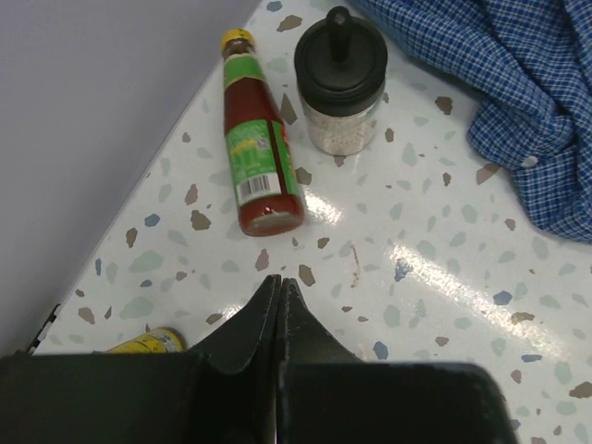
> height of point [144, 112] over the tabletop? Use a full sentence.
Point [144, 112] is 0.8 inches above the tabletop.
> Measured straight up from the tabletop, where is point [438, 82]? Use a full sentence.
Point [438, 82] is 0.0 inches above the tabletop.
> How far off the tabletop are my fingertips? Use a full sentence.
The tool tip's height over the tabletop is 7.2 inches.
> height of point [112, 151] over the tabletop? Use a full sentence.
Relative to the tabletop, the height of point [112, 151] is 1.0 inches.
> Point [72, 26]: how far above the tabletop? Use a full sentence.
Measured up from the tabletop, point [72, 26] is at 4.9 inches.
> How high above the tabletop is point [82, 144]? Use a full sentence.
Measured up from the tabletop, point [82, 144] is at 2.3 inches.
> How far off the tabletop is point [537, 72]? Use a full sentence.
Relative to the tabletop, the height of point [537, 72] is 2.0 inches.
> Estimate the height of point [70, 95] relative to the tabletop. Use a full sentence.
Measured up from the tabletop, point [70, 95] is at 3.7 inches.
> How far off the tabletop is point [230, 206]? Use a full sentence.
Point [230, 206] is 0.0 inches above the tabletop.
